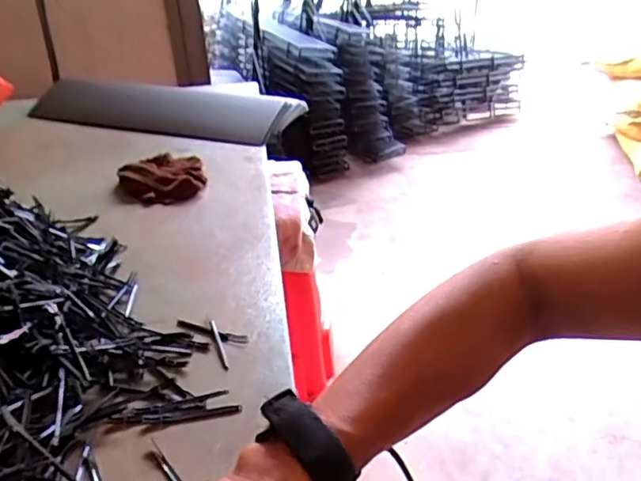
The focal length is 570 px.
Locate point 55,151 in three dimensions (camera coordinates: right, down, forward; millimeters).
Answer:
(-521, -175, 1123)

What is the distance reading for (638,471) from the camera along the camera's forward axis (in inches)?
43.72

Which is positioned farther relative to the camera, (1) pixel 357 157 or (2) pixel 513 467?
(1) pixel 357 157

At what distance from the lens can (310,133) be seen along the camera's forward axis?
1905 millimetres

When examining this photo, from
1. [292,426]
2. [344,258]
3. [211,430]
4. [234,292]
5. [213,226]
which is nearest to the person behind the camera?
[292,426]

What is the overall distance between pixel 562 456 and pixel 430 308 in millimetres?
991

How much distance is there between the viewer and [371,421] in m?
0.316

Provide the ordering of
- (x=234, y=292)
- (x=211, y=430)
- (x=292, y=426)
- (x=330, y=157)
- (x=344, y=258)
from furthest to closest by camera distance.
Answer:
(x=330, y=157) > (x=344, y=258) > (x=234, y=292) > (x=211, y=430) > (x=292, y=426)

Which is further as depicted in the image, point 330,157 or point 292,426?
point 330,157

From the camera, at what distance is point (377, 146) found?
2031 millimetres

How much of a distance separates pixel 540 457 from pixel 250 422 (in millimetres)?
832

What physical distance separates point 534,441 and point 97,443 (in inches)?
36.89

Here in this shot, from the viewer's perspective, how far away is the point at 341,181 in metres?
2.047

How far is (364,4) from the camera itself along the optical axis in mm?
1941

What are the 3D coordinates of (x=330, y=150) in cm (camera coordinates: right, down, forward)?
(3.4, -31.3, 198.8)

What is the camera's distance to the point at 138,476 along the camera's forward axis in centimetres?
50.9

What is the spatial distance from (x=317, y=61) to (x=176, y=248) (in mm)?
1091

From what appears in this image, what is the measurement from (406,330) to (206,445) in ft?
0.936

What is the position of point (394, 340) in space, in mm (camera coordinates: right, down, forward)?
(44, 60, 343)

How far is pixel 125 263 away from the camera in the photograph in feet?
2.572

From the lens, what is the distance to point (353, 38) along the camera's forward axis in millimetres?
1779

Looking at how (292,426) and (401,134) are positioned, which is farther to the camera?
(401,134)

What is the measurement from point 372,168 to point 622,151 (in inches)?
38.78
